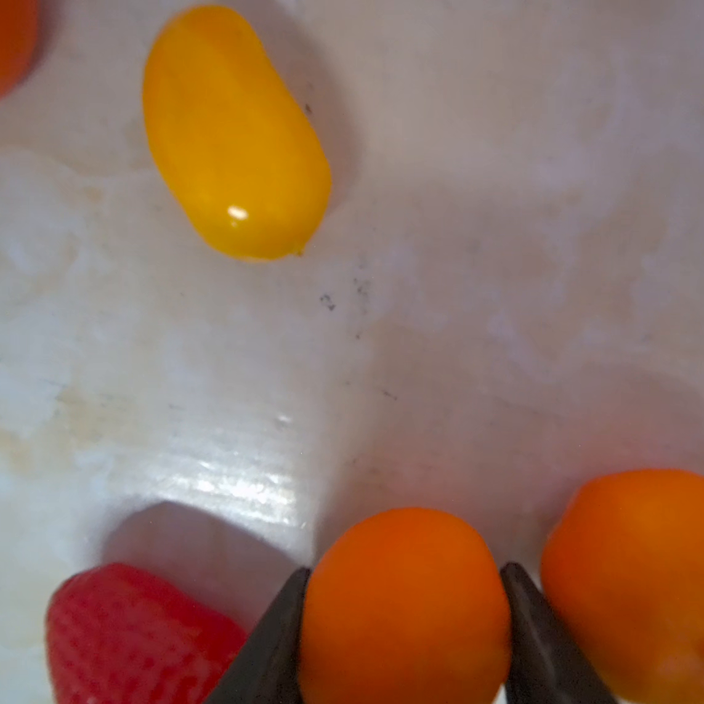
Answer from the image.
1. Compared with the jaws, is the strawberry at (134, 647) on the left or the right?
My answer: left.
